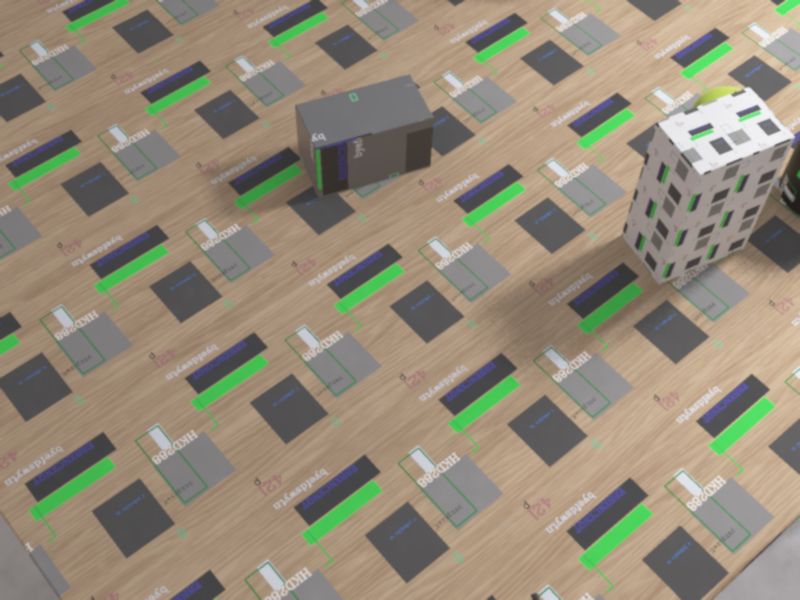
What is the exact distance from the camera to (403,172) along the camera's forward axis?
1.133 meters

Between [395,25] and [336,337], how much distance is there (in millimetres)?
416

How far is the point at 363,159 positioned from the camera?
43.01 inches

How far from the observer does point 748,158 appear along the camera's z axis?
95.0 centimetres

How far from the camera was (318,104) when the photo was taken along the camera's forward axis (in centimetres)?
108.7

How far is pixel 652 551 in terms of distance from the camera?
0.918 metres

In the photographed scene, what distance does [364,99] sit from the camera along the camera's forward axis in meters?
1.092

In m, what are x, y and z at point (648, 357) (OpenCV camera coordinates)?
(0.226, 0.052, 1.021)

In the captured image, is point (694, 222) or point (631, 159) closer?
point (694, 222)

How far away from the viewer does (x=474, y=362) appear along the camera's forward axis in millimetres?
1015

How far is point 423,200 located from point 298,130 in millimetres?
142

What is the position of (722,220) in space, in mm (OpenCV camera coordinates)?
(293, -72, 1021)

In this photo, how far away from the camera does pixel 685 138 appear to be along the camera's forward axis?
3.134 ft

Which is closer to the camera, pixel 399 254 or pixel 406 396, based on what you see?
pixel 406 396

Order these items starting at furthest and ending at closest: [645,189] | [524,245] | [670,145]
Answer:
[524,245], [645,189], [670,145]

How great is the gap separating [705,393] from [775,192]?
0.841 feet

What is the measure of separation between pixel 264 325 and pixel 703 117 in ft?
1.416
